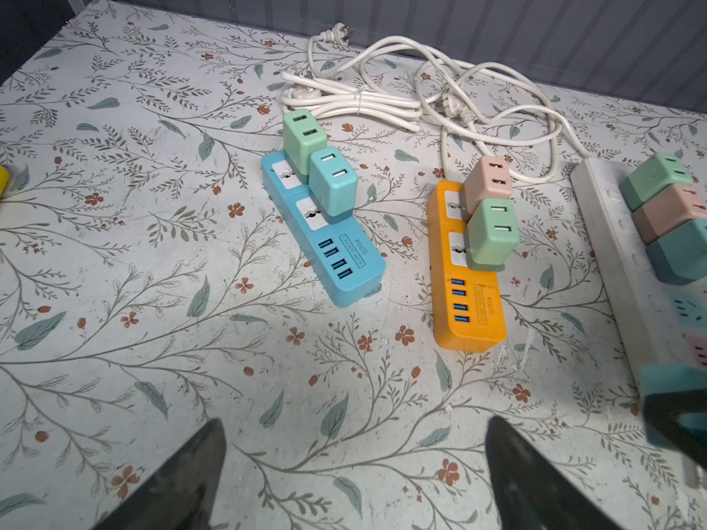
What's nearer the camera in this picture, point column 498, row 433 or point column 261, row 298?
point column 498, row 433

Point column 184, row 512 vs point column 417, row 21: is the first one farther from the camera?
no

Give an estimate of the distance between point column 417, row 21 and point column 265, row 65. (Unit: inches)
10.1 inches

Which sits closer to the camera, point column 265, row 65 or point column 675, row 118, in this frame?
point column 265, row 65

